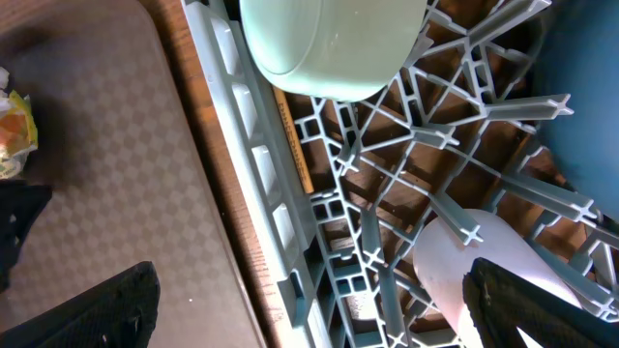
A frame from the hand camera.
the pale mint-green bowl near column 329, row 43 z distance from camera: 146 mm
farthest of point column 283, row 135 and the small pink cup near column 448, row 259: Point column 283, row 135
point column 580, row 85 range from camera: 157 mm
depth reading for point column 131, row 100: 282 mm
